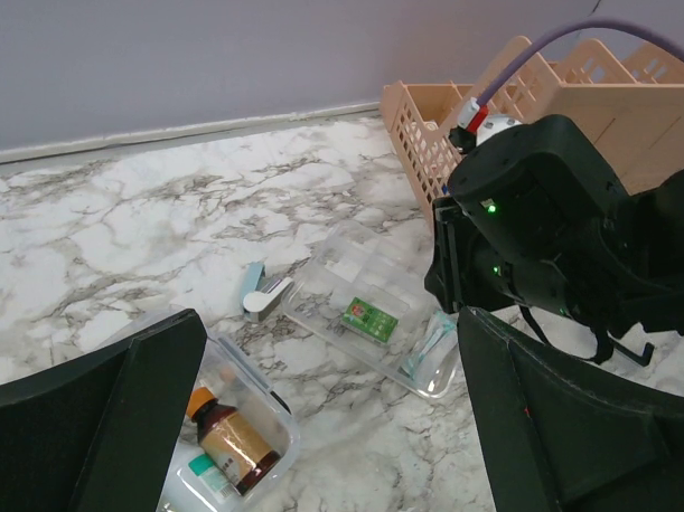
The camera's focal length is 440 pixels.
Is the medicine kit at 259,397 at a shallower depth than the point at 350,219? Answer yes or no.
Yes.
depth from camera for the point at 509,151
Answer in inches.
9.1in.
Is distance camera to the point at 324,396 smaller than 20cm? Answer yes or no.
No.
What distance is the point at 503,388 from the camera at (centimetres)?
10.7cm.
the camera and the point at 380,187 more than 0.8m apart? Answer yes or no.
No.
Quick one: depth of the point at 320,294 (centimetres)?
52.0cm.
